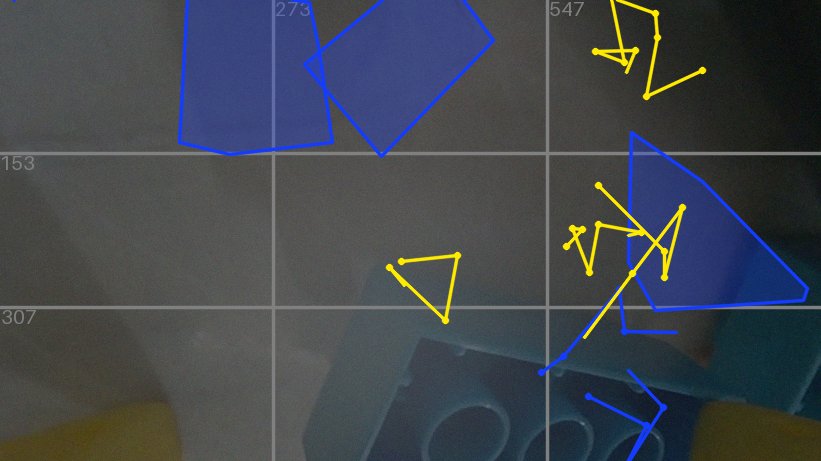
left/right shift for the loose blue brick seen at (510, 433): Right: 11 mm.
